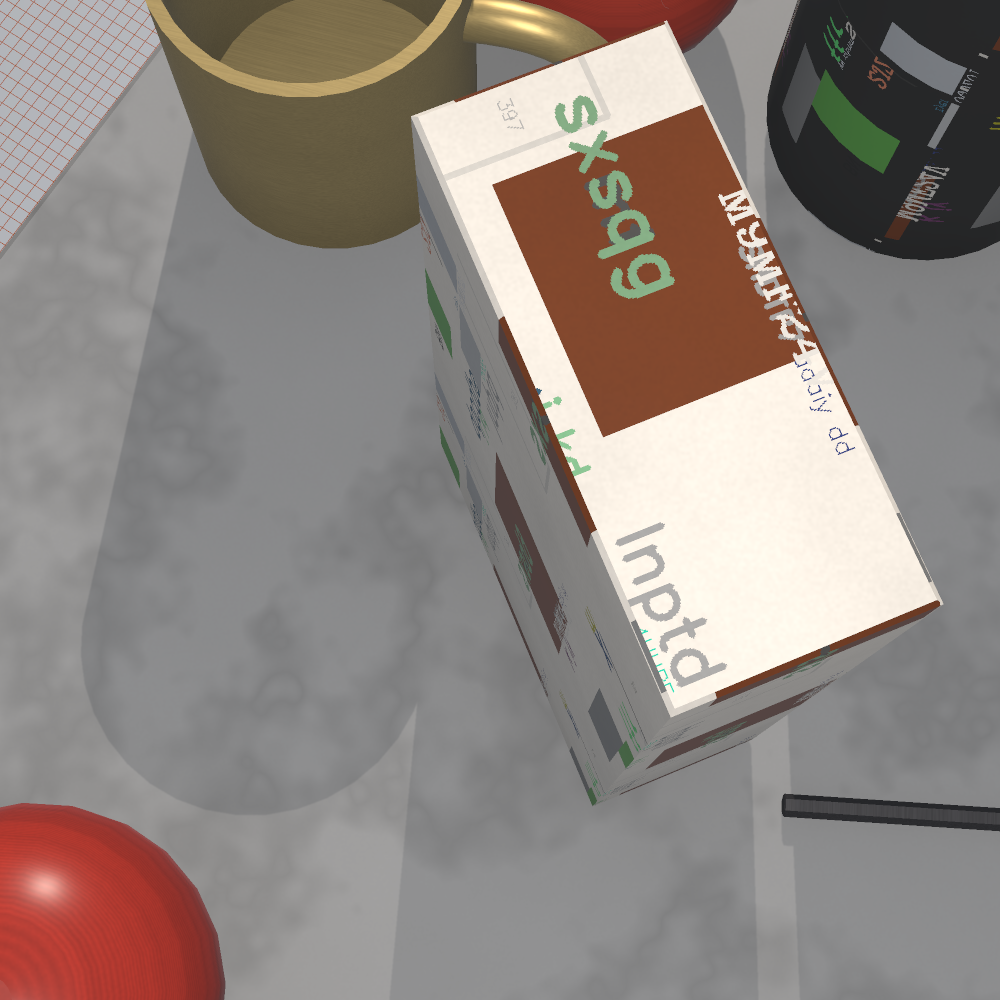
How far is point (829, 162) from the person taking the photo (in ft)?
1.323

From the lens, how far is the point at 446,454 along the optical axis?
418 mm

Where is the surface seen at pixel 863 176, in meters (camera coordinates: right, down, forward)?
(0.080, -0.072, 0.397)

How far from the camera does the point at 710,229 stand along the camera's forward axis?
247 mm

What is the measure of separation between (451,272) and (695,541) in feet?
0.213

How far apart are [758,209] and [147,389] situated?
0.504ft

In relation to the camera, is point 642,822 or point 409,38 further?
point 409,38

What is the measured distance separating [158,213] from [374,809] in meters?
0.153

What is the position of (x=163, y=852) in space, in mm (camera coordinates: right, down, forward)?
(-68, 72, 365)

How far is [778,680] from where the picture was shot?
0.248 m

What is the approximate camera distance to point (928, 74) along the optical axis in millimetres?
347

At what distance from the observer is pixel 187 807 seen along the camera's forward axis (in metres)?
0.403

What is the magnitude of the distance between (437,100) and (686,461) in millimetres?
169

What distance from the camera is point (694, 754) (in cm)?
36.1

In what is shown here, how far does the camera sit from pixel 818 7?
371 mm

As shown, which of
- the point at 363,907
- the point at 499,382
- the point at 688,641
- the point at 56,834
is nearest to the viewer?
the point at 688,641

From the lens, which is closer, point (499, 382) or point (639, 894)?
point (499, 382)
